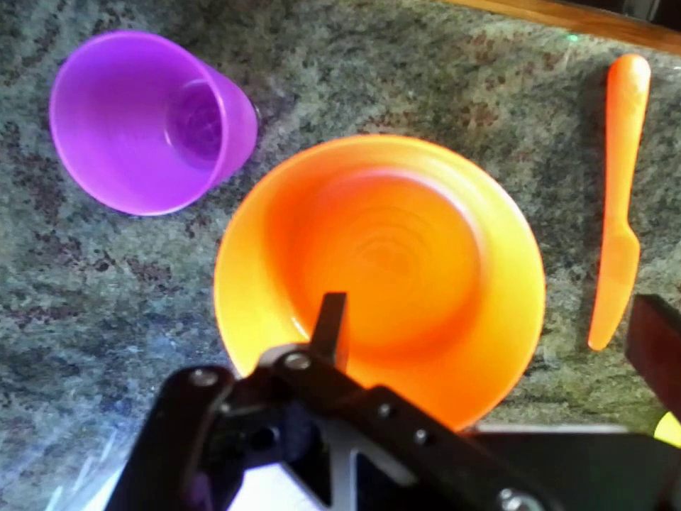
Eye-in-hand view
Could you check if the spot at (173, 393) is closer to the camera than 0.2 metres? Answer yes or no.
Yes
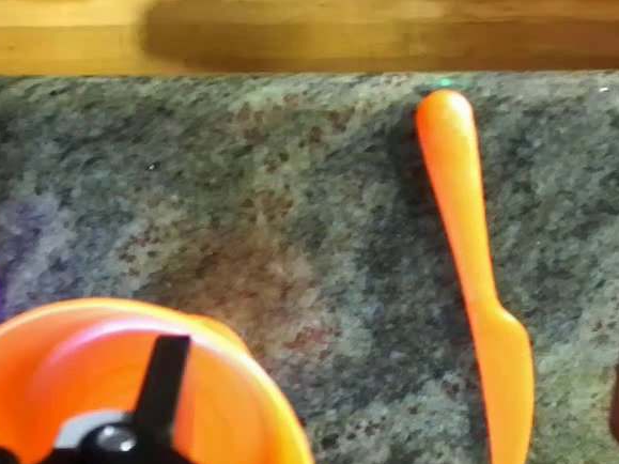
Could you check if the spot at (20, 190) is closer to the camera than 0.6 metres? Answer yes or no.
Yes
